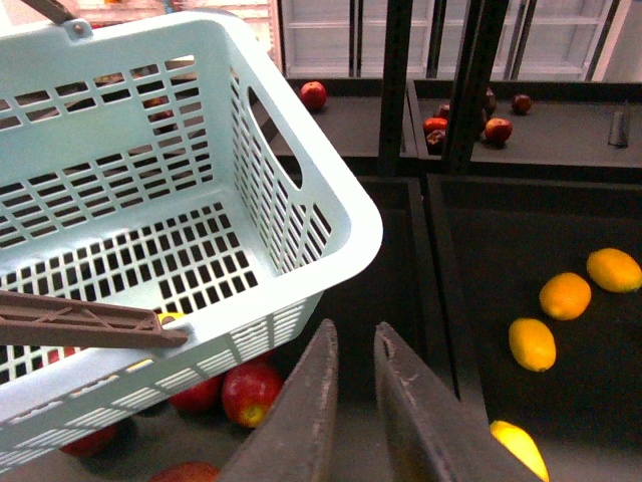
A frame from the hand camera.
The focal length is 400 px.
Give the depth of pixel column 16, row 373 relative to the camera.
35.4 centimetres.
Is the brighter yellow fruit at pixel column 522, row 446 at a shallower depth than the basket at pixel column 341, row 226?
No
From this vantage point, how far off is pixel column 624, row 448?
I'd estimate 46.9 centimetres.
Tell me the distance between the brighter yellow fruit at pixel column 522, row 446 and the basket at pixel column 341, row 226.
Looks like 37.9 centimetres.
